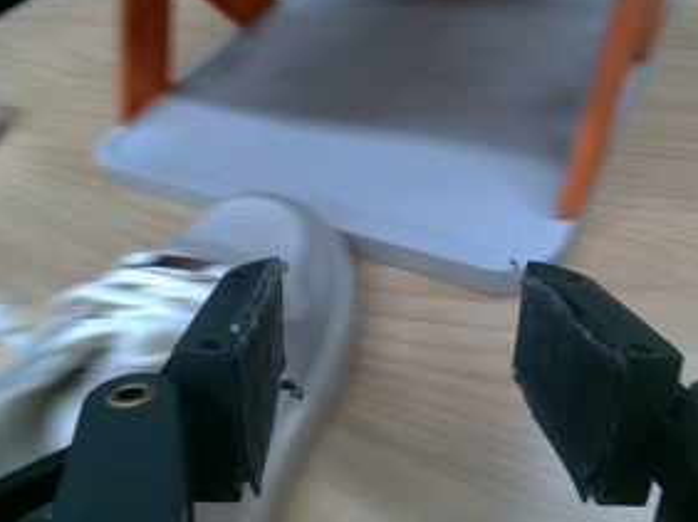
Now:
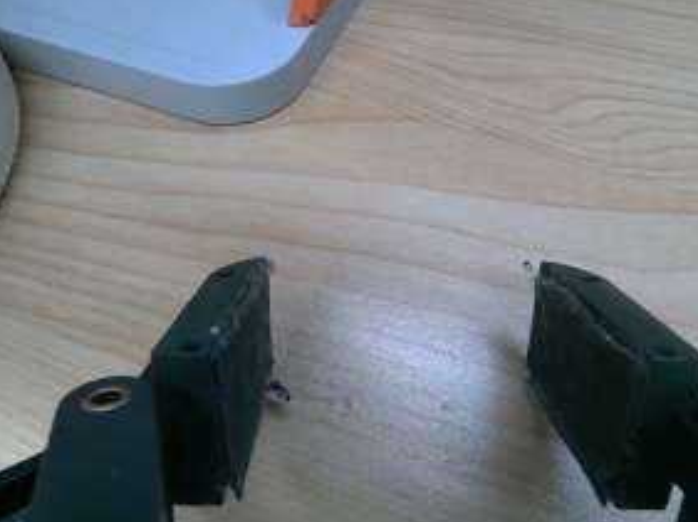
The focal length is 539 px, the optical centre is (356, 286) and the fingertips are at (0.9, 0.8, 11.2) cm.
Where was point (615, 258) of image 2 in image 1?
out of view
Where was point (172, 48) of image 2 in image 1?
[465, 239]
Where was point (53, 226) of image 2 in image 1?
[392, 375]
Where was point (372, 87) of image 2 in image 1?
[621, 261]
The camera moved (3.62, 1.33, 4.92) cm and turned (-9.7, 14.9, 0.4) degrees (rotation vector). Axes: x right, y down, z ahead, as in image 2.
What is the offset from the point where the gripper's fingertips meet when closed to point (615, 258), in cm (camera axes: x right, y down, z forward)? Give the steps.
In image 1: out of view, so can't triangulate
Depth by eye: about 12.0 cm
Right of the camera = (x - centre x) * depth / focal length = (615 - 356) * 12.0 / 539 = 5.8 cm
Down from the camera = (y - centre y) * depth / focal length = (258 - 286) * 12.0 / 539 = -0.6 cm
Offset = (right, down, depth) - fingertips = (5.8, -0.6, 12.0) - (0.9, 0.8, 11.2) = (4.9, -1.4, 0.8) cm
Would the fingertips close on that exact spot? maybe
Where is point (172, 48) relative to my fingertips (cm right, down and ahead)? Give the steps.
In image 1: (465, 239)
Lens distortion: small
Without the rotation = (465, 239) rotated by (9.7, -14.9, -0.4) degrees = (323, 146)
Shift in x = 323 - 172 = 151 px
Pixels from centre = 323 - 356 = -33 px
Depth = (focal length * move right - pixels from centre * move ahead) / shift = (539 * 3.62 - (-33) * 4.92) / 151 = (1951.18 - (-162.36)) / 151 = 2113.54 / 151 = 14.0 cm
Right of the camera = (x - centre x) * depth / focal length = (172 - 356) * 14.0 / 539 = -4.8 cm
Down from the camera = (y - centre y) * depth / focal length = (48 - 286) * 14.0 / 539 = -6.2 cm
Offset = (right, down, depth) - fingertips = (-4.8, -6.2, 14.0) - (0.9, 0.8, 11.2) = (-5.7, -7.0, 2.8) cm
Would the fingertips close on that exact spot? no
